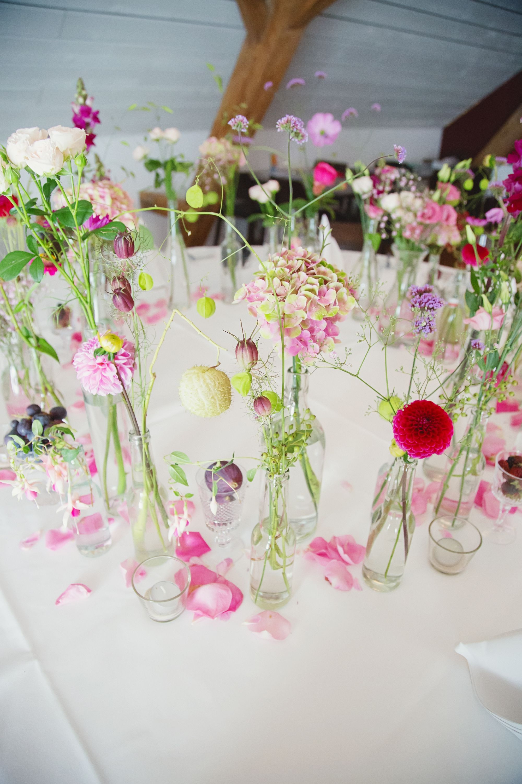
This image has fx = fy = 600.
1. Let's figure out how wide the spiky pale green fruit is. Report lengths in cm. Return JSON.
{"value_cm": 5.9}
2. Width of the clear glass bud vase located at column 307, row 453 please. Report lengths in cm. Return JSON.
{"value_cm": 6.6}
3. Need to know how long the clear glass bud vase located at column 307, row 453 is before moving on. Report lengths in cm. Return JSON.
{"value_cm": 23.5}
4. Is it the spiky pale green fruit or the clear glass bud vase located at column 307, row 453 that's farther from the camera? Return JSON.
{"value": "clear glass bud vase"}
